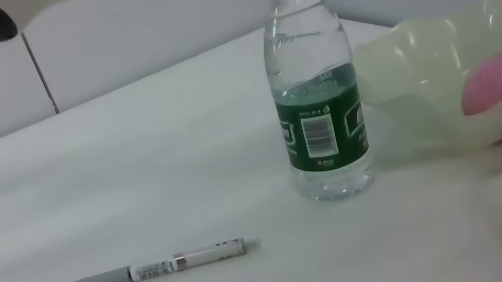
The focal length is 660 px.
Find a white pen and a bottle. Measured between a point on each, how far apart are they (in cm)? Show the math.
White pen: at (233, 248), depth ≈ 46.3 cm
Bottle: at (311, 72), depth ≈ 44.8 cm
Difference in the image plane ≈ 13.1 cm
Depth difference = 46.3 - 44.8 = 1.5 cm
Straight-line distance = √(difference in the image plane² + depth difference²) = √(13.1² + 1.5²) = 13.2 cm
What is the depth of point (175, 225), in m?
0.531
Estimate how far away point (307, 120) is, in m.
0.461
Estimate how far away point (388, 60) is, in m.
0.605
